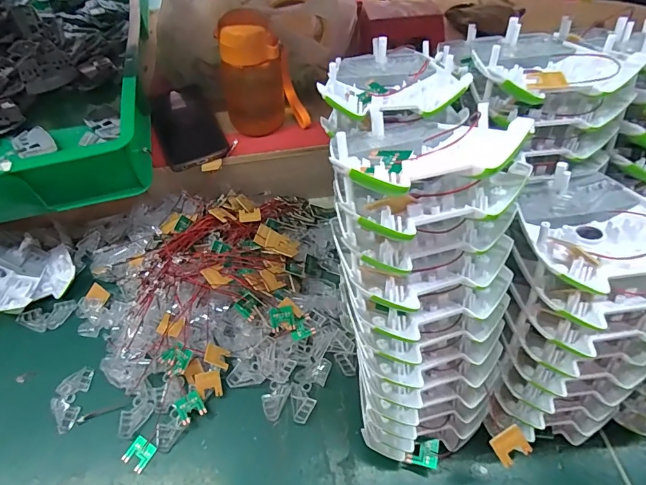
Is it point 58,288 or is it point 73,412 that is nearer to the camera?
point 73,412

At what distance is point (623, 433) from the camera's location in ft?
1.35

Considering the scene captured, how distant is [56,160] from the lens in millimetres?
396

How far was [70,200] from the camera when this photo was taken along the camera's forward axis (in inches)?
17.97

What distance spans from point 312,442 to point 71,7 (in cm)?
82.7

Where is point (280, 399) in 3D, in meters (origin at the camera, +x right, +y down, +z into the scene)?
(-0.045, 0.159, 0.422)

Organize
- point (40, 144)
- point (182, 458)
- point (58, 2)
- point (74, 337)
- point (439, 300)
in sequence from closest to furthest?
point (439, 300) → point (182, 458) → point (74, 337) → point (40, 144) → point (58, 2)

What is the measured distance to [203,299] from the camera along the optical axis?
17.61 inches

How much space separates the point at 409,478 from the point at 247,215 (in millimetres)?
312

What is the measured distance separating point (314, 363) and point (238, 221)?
0.589 ft

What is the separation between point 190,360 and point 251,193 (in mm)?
237

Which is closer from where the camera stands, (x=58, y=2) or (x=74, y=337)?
(x=74, y=337)

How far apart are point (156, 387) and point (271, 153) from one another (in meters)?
0.31

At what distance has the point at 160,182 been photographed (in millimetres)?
522

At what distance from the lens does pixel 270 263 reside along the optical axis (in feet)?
1.54

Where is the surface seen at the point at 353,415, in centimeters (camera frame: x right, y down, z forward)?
(2.7, 16.9, 41.7)

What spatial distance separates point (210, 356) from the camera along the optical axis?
1.352 feet

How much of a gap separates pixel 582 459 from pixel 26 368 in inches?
22.20

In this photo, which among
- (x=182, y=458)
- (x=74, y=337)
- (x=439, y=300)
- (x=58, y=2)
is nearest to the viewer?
(x=439, y=300)

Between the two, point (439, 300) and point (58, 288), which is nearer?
point (439, 300)

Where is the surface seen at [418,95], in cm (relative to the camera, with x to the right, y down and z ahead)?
(7.1, -11.2, 32.6)

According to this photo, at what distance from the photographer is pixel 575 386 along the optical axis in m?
0.35

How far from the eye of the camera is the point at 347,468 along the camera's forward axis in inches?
15.29
